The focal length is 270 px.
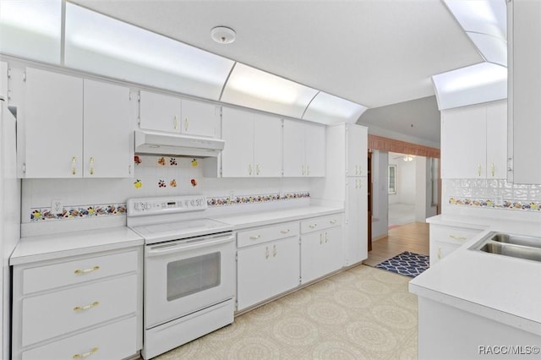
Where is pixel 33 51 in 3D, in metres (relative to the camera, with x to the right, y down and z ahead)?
(-1.80, -0.97, 2.03)

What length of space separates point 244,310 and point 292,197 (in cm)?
183

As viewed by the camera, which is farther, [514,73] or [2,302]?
[2,302]

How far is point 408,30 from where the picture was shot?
6.84ft

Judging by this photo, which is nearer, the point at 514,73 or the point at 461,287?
the point at 514,73

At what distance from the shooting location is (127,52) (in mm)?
2354

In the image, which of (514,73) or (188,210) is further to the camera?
(188,210)

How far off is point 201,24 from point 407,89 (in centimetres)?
264

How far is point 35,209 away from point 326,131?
11.9 feet

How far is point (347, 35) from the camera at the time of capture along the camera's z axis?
2.15m

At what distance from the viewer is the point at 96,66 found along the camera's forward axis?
2.28 meters

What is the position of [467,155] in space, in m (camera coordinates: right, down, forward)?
(2.29, -0.29, 3.11)

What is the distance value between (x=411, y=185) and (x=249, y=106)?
12151 millimetres

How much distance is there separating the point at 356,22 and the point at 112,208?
264 centimetres

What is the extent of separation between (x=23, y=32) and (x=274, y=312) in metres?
3.23

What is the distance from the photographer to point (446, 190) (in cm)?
344

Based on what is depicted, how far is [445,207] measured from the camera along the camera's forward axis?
3.44 m

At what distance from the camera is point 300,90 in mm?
3590

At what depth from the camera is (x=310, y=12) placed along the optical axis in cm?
186

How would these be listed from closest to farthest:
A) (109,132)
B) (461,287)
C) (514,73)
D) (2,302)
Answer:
(514,73) < (461,287) < (2,302) < (109,132)

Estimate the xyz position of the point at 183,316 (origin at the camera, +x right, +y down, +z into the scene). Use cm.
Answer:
(-76, 118, 232)

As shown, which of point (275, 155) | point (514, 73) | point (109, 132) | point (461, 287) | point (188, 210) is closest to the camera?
point (514, 73)

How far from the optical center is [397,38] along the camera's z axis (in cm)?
220
